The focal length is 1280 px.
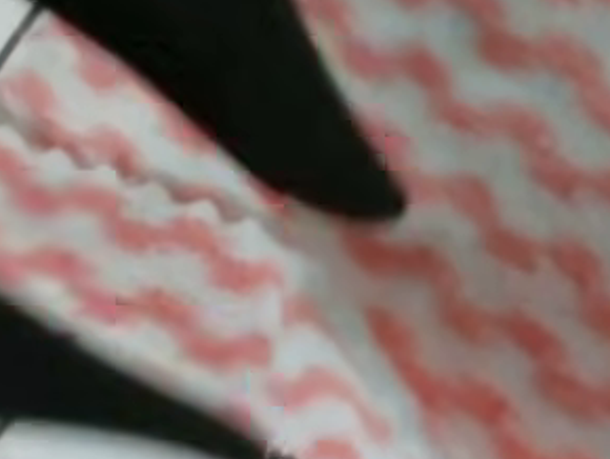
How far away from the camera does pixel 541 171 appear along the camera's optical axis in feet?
0.70

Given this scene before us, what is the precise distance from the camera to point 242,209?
23.3cm

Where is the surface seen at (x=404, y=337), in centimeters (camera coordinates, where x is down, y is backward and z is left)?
(1.8, -21.7, -1.7)

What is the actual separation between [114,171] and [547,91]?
0.272ft

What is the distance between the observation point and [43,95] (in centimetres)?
25.4

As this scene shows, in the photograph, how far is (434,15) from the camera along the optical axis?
0.23 metres

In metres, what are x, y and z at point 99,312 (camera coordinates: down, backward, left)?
(0.016, -0.241, 0.038)

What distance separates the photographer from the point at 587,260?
207mm

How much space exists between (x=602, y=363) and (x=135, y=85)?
10.3 centimetres

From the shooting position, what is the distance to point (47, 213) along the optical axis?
0.817 feet

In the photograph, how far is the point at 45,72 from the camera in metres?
0.26

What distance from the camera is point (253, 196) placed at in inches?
9.18

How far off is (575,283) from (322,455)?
5.3cm

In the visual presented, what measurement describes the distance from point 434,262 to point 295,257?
26 mm

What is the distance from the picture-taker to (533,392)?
20.6 centimetres

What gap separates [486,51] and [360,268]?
0.04m

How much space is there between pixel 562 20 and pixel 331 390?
0.244 feet

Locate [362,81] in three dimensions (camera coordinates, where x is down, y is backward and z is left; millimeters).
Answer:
(-26, -229, -10)
